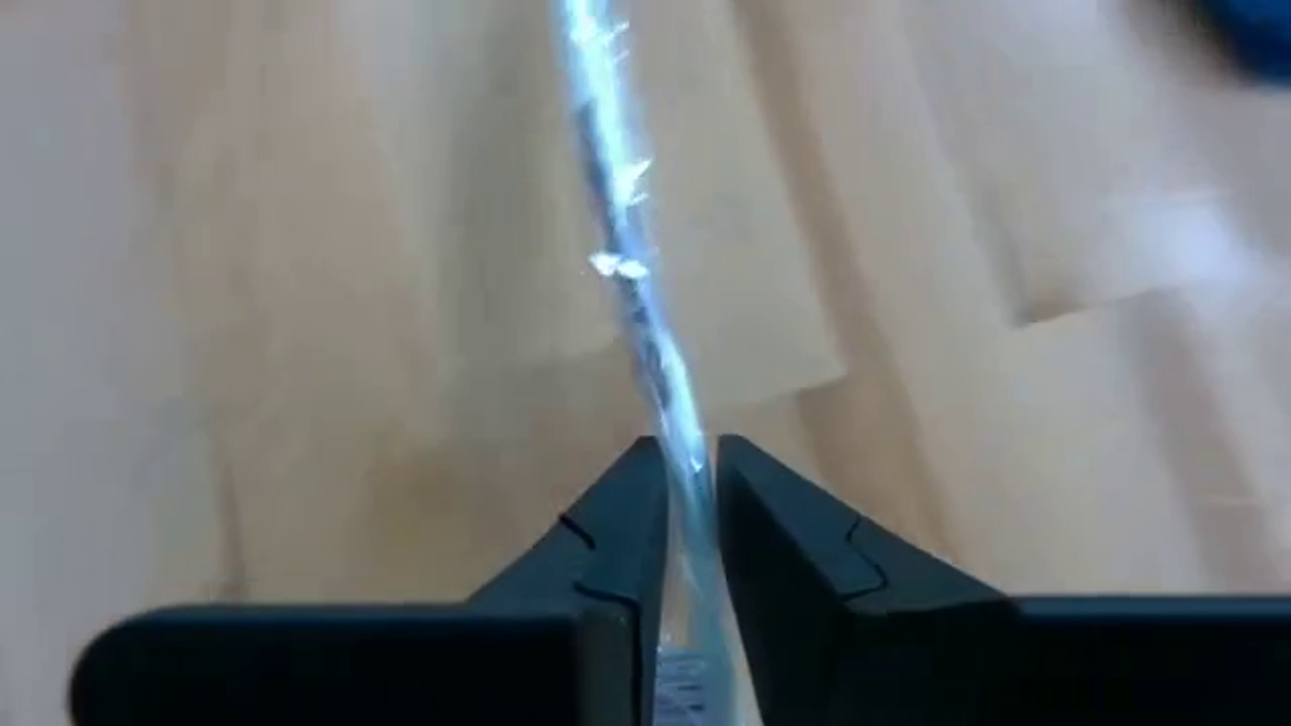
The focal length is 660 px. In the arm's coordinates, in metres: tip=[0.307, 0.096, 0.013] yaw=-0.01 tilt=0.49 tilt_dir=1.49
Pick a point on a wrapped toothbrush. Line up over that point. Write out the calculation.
Wrapped toothbrush: pixel (686, 468)
Spot straight below the gripper: (697, 466)
Offset right in the picture: about -0.002 m
Offset up in the picture: about 0.000 m
Picture right, in the arm's axes = (cos(yaw), sin(yaw)) = (cos(-0.01), sin(-0.01)) = (1.000, -0.010)
Picture up, in the arm's axes = (-sin(yaw), cos(yaw)) = (0.010, 1.000)
Move = offset right * picture right + offset up * picture up = -0.002 * (1.000, -0.010) + 0.000 * (0.010, 1.000) = (-0.002, 0.000) m
New position = tip + move = (0.307, 0.096) + (-0.002, 0.000) = (0.305, 0.096) m
Length of the move = sqrt((-0.002)^2 + 0.000^2) = 0.002 m
Lined up already (within 0.02 m)? 0.002 < 0.02, so yes
